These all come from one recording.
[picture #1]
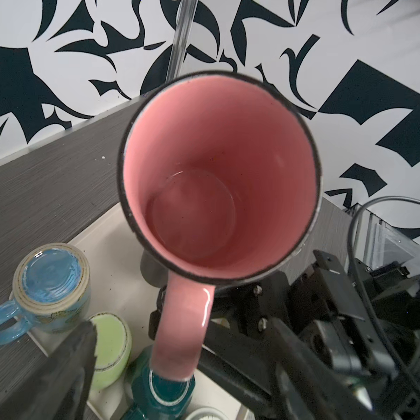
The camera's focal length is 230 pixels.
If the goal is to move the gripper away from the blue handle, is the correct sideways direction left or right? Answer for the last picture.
right
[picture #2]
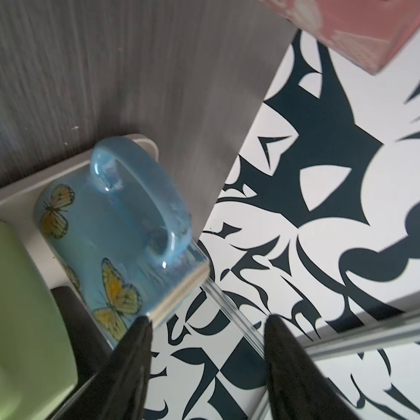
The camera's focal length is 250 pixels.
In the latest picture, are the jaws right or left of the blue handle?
right
